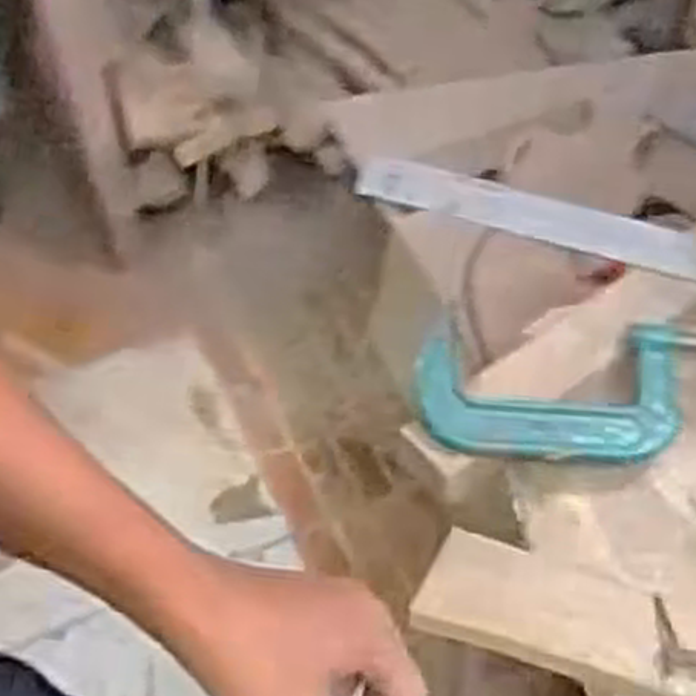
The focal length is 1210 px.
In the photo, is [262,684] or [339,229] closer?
[262,684]

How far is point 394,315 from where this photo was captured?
1724 millimetres

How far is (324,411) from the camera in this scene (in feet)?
5.45

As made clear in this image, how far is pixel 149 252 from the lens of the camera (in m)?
1.81

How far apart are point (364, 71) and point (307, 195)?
9.39 inches

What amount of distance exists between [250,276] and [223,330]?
99 mm

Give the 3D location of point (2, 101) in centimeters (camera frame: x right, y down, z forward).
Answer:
(-48.8, -34.9, 176.7)

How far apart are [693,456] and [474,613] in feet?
0.65

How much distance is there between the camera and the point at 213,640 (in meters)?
0.51

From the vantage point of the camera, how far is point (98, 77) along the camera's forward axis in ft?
5.24

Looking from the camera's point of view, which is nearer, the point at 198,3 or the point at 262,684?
the point at 262,684

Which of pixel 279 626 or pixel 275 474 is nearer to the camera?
pixel 279 626

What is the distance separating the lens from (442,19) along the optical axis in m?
1.82

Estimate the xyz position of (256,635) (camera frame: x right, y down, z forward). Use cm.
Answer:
(-3.8, 12.0, 50.8)

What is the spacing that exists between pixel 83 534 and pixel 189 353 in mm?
1233

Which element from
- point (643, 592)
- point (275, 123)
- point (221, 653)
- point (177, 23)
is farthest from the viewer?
point (275, 123)

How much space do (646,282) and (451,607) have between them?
0.949ft

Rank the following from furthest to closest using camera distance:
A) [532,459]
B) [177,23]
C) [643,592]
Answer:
[177,23] > [532,459] > [643,592]

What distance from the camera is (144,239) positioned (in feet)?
5.96

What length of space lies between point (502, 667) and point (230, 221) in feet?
2.66

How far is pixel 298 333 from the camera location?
173.4cm

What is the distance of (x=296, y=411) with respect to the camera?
5.459 ft

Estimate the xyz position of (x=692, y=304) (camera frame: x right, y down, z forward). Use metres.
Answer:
(0.242, -0.031, 0.837)
